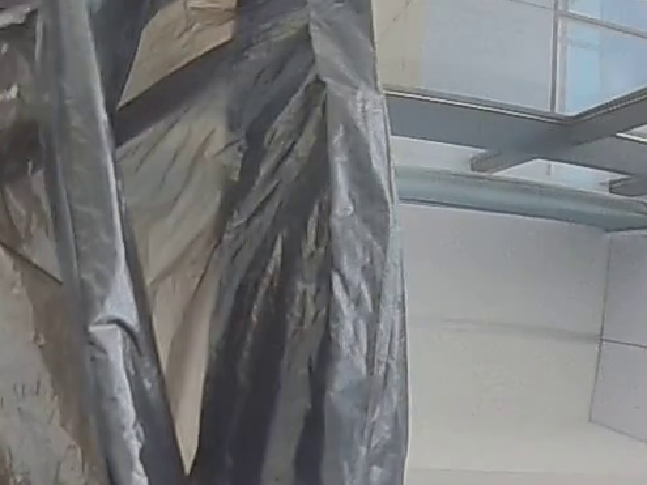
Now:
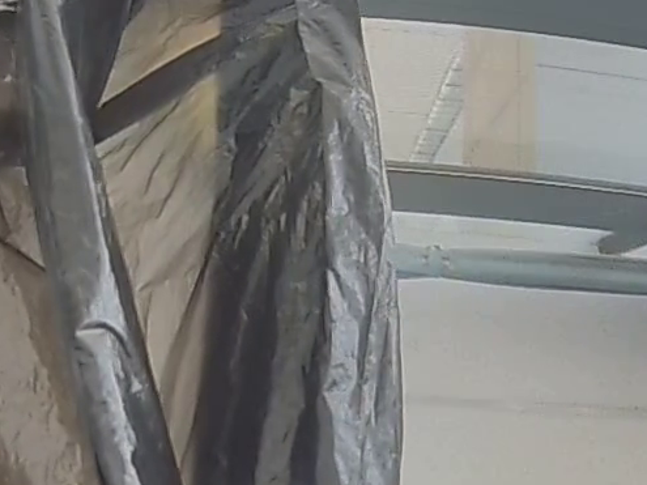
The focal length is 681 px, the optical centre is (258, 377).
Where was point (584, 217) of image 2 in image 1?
[461, 135]
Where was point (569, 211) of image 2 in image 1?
[446, 127]
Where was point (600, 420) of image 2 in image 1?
[465, 334]
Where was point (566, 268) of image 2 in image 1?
[439, 184]
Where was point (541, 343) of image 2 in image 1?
[409, 256]
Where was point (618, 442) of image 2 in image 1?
[482, 356]
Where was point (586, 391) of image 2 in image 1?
[451, 305]
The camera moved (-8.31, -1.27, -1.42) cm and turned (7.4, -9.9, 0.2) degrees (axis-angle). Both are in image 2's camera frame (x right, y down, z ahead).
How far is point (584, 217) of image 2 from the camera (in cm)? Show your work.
Match in image 1: (461, 135)
Lens distortion: too large to triangulate
Depth ≈ 256.6 cm
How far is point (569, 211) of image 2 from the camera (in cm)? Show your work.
Match in image 1: (446, 127)
Lens distortion: too large to triangulate
Depth ≈ 248.6 cm
